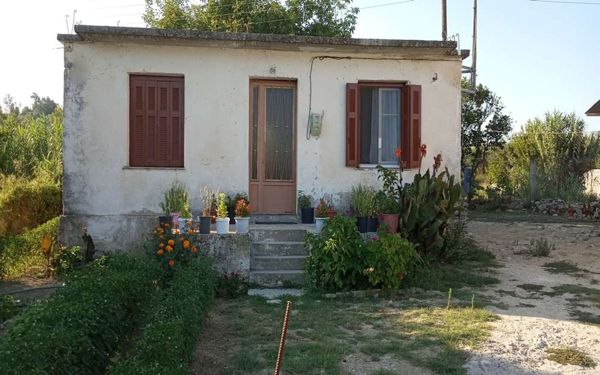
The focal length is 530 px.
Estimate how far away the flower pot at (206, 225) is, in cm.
744.1
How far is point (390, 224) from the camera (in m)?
7.660
